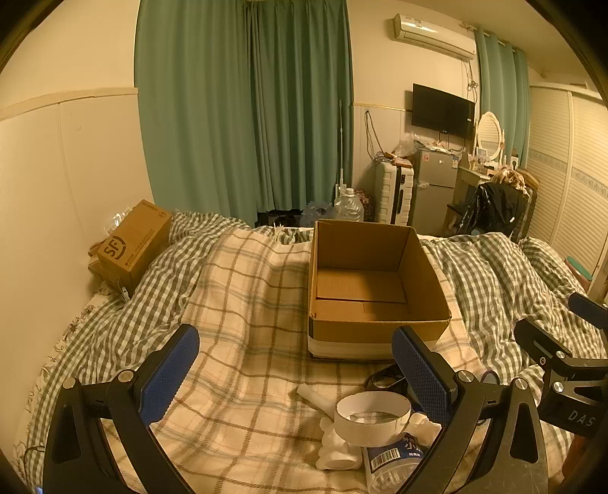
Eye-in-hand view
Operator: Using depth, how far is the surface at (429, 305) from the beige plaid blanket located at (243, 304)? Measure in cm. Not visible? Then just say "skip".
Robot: 31.4
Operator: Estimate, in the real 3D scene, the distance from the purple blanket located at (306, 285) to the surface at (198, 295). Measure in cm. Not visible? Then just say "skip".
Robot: skip
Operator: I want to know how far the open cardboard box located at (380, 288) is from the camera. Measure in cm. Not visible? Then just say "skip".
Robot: 44.6
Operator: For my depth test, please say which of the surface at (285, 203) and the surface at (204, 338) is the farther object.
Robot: surface at (285, 203)
